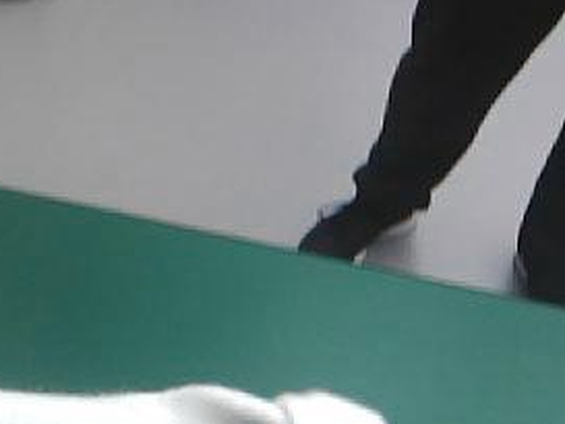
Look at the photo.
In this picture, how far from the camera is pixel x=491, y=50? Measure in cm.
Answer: I'd estimate 121.6cm.
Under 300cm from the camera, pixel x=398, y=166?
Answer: yes
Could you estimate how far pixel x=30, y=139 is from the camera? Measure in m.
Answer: Pixel x=30, y=139 sits about 2.007m away.
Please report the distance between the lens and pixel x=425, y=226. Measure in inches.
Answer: 71.2in.
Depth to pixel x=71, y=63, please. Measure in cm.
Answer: Maybe 218.3cm.
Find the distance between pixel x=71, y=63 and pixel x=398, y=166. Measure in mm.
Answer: 951mm
